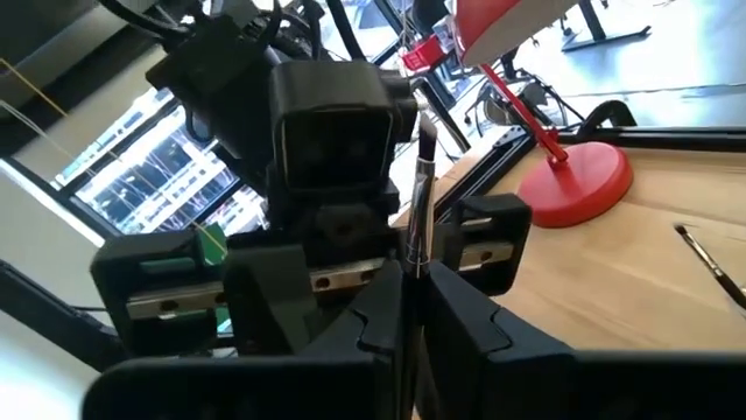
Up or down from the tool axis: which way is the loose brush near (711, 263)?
down
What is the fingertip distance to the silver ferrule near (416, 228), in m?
0.018 m
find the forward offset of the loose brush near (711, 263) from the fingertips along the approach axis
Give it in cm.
20.1 cm
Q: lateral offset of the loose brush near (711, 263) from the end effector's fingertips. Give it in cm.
right: 28.5 cm
